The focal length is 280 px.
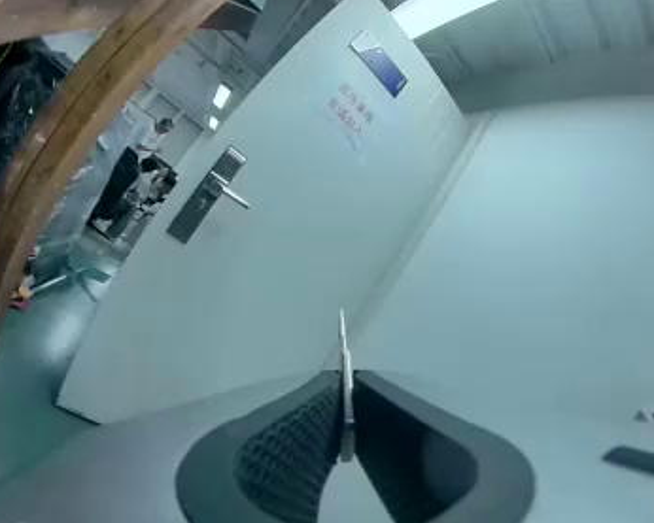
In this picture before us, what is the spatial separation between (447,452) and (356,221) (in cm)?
105.7

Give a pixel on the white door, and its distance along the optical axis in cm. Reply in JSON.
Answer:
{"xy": [282, 252], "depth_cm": 100.6}

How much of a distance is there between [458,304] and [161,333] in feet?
3.33

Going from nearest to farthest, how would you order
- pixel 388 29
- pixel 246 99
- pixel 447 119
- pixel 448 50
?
pixel 246 99 → pixel 388 29 → pixel 447 119 → pixel 448 50

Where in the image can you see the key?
(344, 352)

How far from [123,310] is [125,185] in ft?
10.01

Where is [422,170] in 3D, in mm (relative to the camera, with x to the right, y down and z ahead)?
(422, -397, 1172)

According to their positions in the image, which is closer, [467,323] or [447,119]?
[467,323]

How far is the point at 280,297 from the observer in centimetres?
105.3

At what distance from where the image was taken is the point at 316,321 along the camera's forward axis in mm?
1150

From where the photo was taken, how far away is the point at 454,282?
38.44 inches

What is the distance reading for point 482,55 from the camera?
1.26 metres

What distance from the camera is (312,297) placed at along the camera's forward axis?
111.1 cm

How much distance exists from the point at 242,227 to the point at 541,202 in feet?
3.42

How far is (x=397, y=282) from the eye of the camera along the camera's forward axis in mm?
1165

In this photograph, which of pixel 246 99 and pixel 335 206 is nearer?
pixel 246 99

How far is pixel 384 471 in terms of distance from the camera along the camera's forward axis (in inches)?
3.42

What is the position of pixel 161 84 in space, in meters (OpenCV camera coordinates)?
(-2.884, -2.959, 3.957)

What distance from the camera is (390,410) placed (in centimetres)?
8.5
